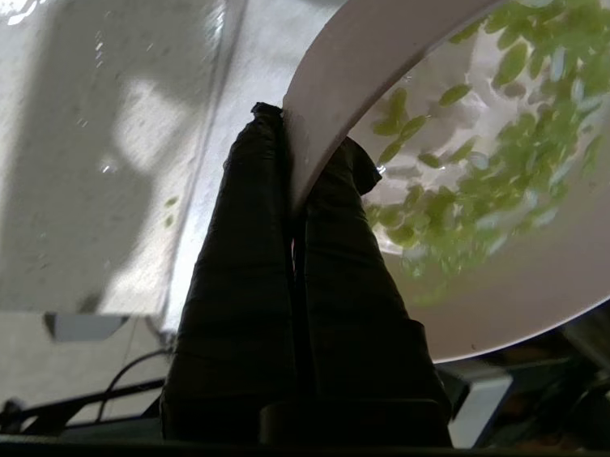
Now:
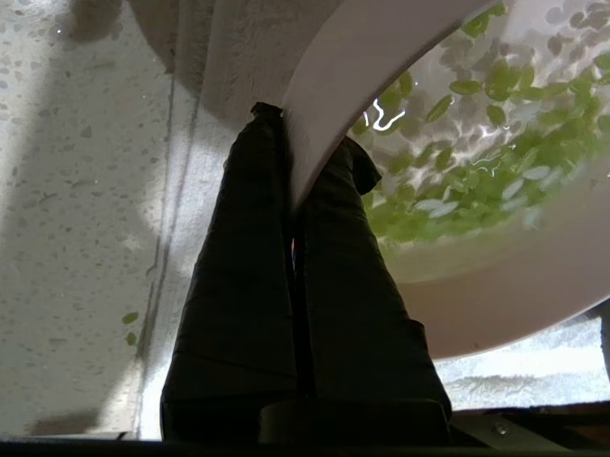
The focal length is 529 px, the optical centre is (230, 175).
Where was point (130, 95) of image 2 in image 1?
[196, 25]
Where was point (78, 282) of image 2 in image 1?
[140, 166]
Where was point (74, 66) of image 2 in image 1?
[166, 2]
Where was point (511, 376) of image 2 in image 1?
hidden
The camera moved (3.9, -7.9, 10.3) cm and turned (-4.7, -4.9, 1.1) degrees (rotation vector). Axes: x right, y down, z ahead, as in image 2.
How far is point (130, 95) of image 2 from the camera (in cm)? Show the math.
Same point in image 1: (196, 25)
Lens distortion: small
Corrected for the turn = (196, 25) rotated by (4.7, 4.9, -1.1) degrees = (238, -22)
Shift in y = -22 − 95 = -117 px
Pixels from centre = -22 − 175 = -197 px
Depth = (focal length × move down − pixels from centre × move ahead) ÷ shift = (529 × (-7.9) − (-197) × 10.3) ÷ (-117) = (-4179.1 − (-2029.1)) ÷ (-117) = -2150 ÷ (-117) = 18.4 cm
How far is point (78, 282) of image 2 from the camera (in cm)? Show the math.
Same point in image 1: (140, 166)
Lens distortion: small
Corrected for the turn = (140, 166) rotated by (4.7, 4.9, -1.1) degrees = (185, 124)
Shift in y = 124 − 282 = -158 px
Pixels from centre = 124 − 175 = -51 px
Depth = (focal length × move down − pixels from centre × move ahead) ÷ shift = (529 × (-7.9) − (-51) × 10.3) ÷ (-158) = (-4179.1 − (-525.3)) ÷ (-158) = -3653.8 ÷ (-158) = 23.1 cm
